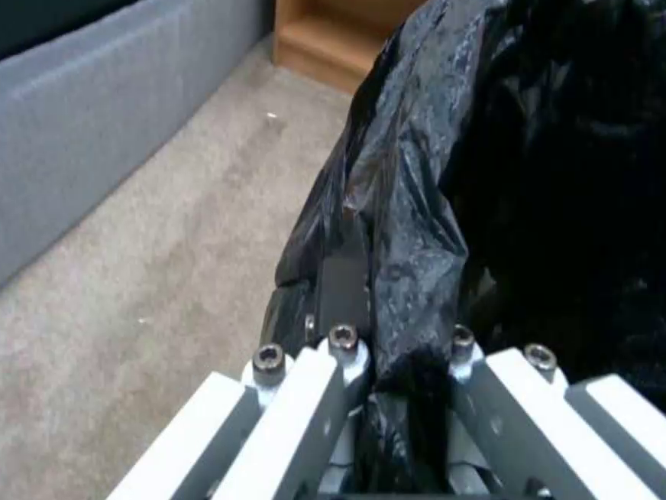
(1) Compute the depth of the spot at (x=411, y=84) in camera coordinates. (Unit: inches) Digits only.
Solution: 4.9
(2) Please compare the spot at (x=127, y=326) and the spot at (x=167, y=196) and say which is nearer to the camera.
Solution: spot at (x=127, y=326)
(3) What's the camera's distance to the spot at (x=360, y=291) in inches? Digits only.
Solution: 4.3
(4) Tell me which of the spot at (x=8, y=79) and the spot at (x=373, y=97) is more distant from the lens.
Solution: spot at (x=8, y=79)
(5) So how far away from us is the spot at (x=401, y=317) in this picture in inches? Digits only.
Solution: 3.8
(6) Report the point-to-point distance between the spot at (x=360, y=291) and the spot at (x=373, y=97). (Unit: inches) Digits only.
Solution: 3.0
